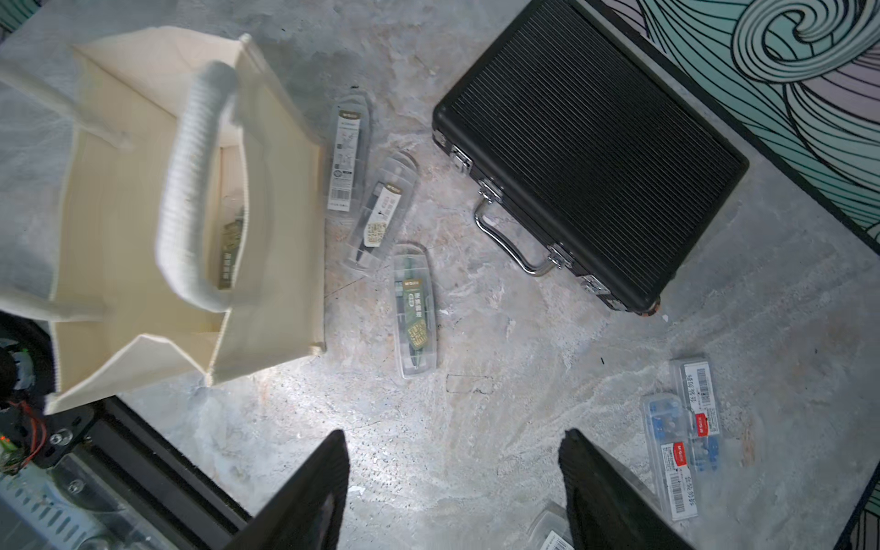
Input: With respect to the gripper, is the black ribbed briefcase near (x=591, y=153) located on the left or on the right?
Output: right
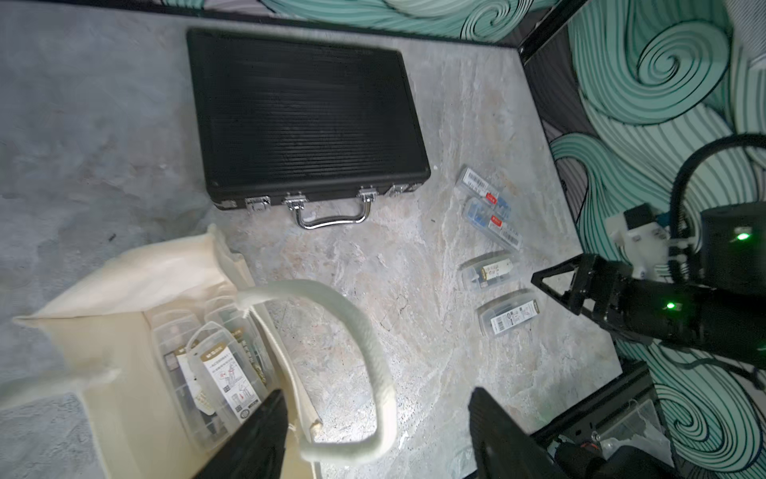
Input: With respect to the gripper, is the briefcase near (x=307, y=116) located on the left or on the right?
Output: left
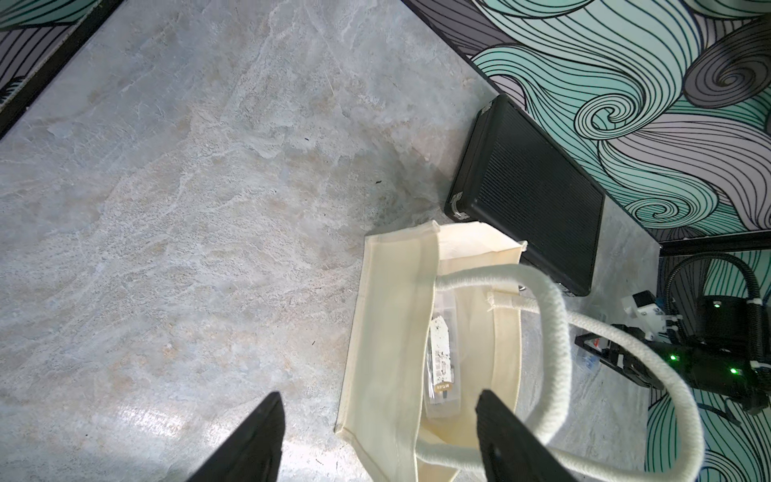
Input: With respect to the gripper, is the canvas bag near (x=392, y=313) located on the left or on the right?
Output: right
